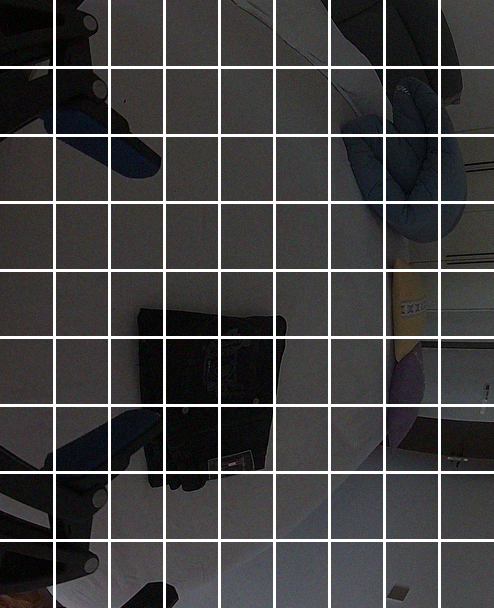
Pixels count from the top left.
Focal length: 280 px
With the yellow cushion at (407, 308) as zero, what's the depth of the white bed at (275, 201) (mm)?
-470 mm

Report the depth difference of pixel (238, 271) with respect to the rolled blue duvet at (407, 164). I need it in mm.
-304 mm

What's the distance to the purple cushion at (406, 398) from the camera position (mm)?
940 mm

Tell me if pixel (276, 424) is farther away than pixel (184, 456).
yep

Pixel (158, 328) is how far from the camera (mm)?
315 mm

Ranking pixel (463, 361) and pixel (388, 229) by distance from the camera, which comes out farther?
pixel (463, 361)

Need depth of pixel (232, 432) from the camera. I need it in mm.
382 mm

